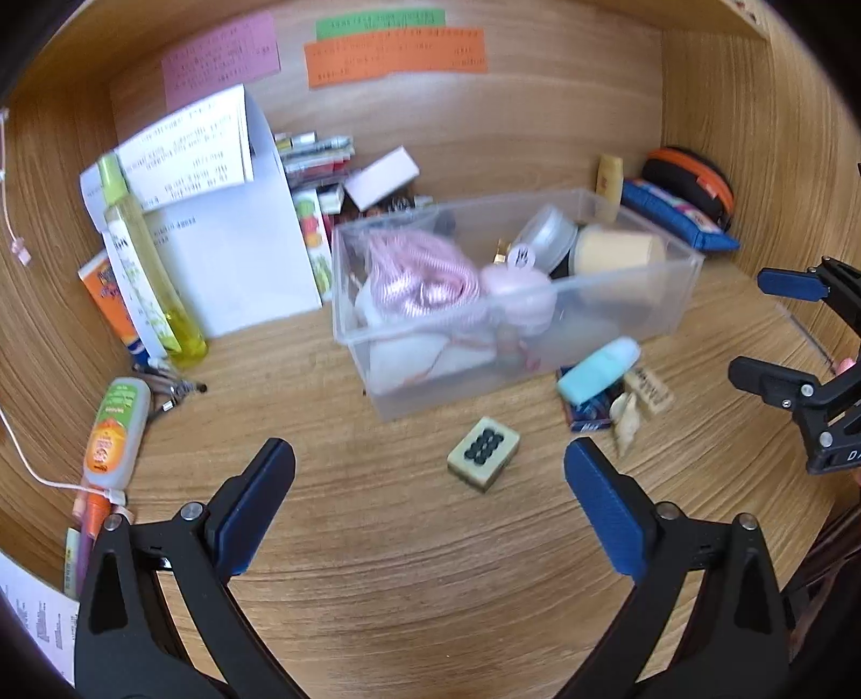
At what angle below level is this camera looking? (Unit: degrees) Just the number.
42
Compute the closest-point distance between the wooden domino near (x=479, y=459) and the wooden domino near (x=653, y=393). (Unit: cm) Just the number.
9
